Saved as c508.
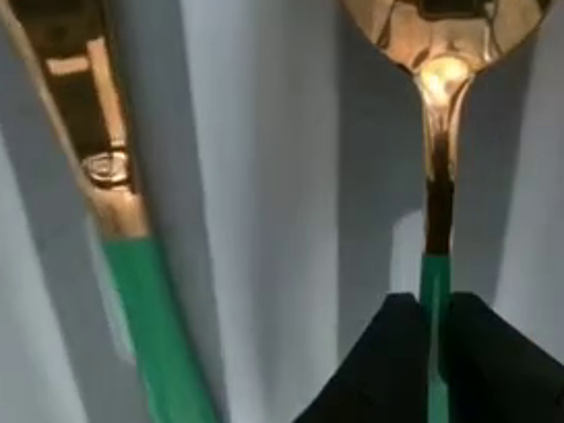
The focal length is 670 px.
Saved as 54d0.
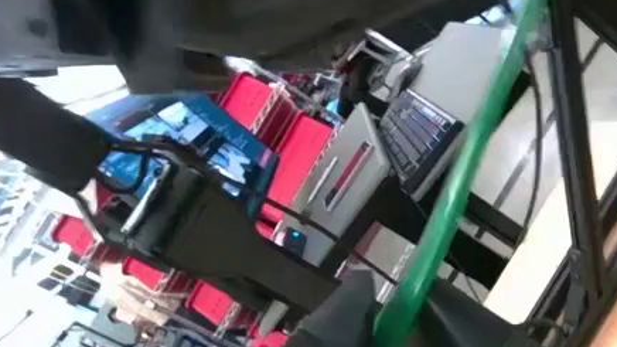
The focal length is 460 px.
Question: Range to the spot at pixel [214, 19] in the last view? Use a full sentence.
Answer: The camera's distance to the spot at pixel [214, 19] in the last view comes out to 0.074 meters.

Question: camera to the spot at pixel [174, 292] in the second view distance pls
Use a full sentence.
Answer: The camera's distance to the spot at pixel [174, 292] in the second view comes out to 2.288 meters.

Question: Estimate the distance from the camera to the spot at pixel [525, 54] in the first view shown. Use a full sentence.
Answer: The z-distance from the camera to the spot at pixel [525, 54] in the first view shown is 0.105 meters.

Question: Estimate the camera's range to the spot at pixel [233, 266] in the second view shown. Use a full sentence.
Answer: The estimated depth of the spot at pixel [233, 266] in the second view shown from the camera is 0.364 meters.

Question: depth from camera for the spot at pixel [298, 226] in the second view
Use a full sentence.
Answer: The spot at pixel [298, 226] in the second view lies at roughly 1.135 meters from the camera.

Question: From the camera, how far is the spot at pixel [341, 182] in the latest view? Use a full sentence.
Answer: The camera is separated from the spot at pixel [341, 182] in the latest view by 1.035 meters.

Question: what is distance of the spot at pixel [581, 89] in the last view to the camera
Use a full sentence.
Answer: The spot at pixel [581, 89] in the last view is at a depth of 0.393 meters.

